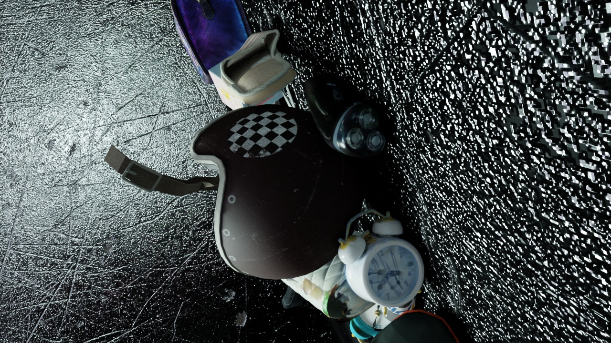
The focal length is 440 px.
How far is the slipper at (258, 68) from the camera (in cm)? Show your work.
Edges: (225, 87), (280, 53)
Physical size across the line of sight ~ 9.7 cm
Apparent size = sqrt((280 - 225)**2 + (87 - 53)**2) = 65 px
Depth = focal length * physical size / apparent size = 440 * 9.7 / 65 = 65.7 cm
